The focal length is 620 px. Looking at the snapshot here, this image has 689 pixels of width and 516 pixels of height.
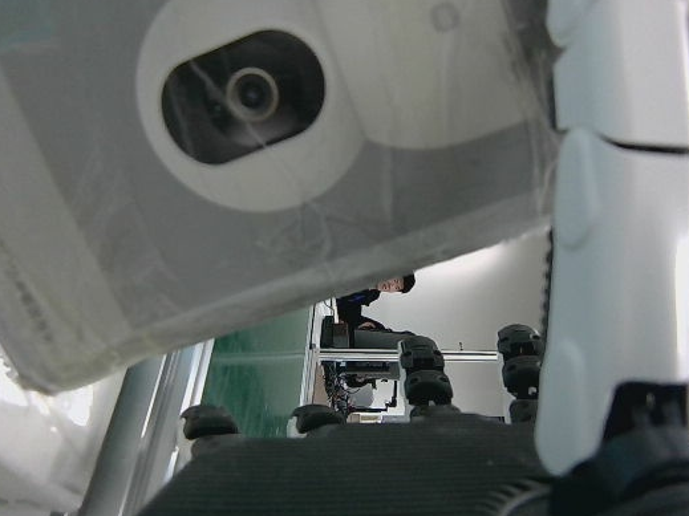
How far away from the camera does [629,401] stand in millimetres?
74

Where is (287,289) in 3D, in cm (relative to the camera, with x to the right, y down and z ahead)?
(-1.3, 0.7, 14.6)

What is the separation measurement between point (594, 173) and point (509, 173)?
1.83 inches

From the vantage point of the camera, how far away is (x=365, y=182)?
133 millimetres

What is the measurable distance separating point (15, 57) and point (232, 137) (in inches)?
2.00

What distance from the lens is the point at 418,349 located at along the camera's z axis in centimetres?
23.1

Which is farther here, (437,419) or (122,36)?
(122,36)

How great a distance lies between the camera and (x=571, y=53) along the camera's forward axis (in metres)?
0.086

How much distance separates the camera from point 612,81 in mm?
80

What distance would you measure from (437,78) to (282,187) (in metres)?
0.040

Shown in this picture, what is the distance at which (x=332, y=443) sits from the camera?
94 mm

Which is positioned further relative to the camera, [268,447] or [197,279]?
[197,279]

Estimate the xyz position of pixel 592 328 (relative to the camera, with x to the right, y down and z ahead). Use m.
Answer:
(0.031, 0.009, 0.077)

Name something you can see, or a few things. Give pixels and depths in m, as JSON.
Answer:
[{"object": "box", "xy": [251, 129], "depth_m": 0.132}]

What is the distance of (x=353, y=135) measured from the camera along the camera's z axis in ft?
0.424

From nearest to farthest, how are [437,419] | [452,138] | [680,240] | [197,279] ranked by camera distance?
[680,240] → [437,419] → [452,138] → [197,279]

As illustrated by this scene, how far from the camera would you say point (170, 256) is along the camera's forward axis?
147mm

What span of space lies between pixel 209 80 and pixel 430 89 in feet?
0.150
